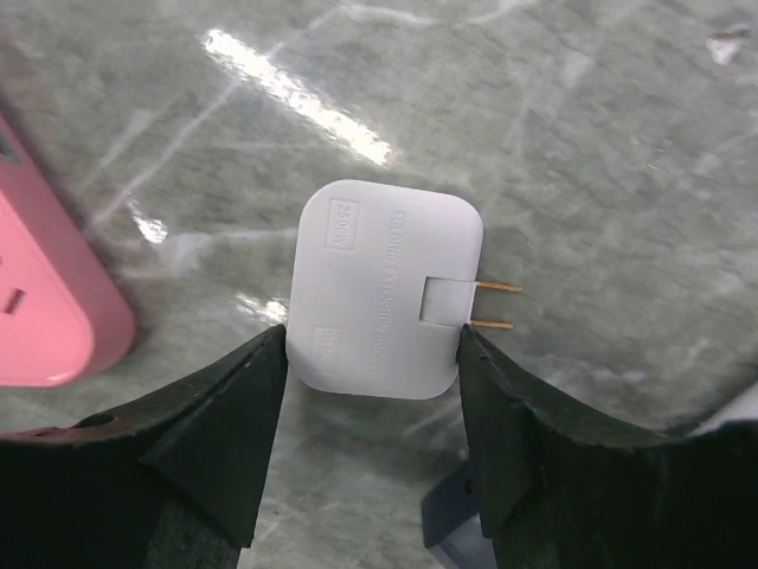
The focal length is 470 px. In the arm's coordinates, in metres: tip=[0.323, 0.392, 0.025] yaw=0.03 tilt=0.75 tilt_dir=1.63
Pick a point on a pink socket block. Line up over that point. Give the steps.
Pink socket block: at (66, 320)
Going straight down, the gripper lands at: (371, 339)
Gap right in the picture: about -0.085 m
Gap up in the picture: about 0.010 m
Picture right, in the arm's axes = (cos(yaw), sin(yaw)) = (cos(0.03), sin(0.03)) = (1.000, 0.030)
Picture up, in the arm's axes = (-sin(yaw), cos(yaw)) = (-0.030, 1.000)
Move = gap right * picture right + gap up * picture up = -0.085 * (1.000, 0.030) + 0.010 * (-0.030, 1.000) = (-0.085, 0.007) m
Target = tip + move = (0.323, 0.392) + (-0.085, 0.007) = (0.238, 0.399) m
Length of the move = sqrt((-0.085)^2 + 0.007^2) = 0.085 m
Lined up before the move (within 0.02 m)? 0.085 >= 0.02, so no
